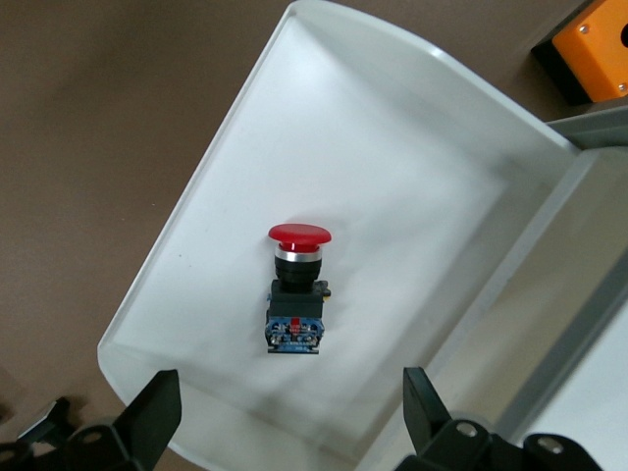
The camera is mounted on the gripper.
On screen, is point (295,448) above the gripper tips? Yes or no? no
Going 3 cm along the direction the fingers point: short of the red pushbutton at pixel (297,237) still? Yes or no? yes
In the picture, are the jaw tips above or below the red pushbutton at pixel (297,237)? below
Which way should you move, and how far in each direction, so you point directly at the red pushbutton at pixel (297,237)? 0.1 cm to the right; 5.2 cm up
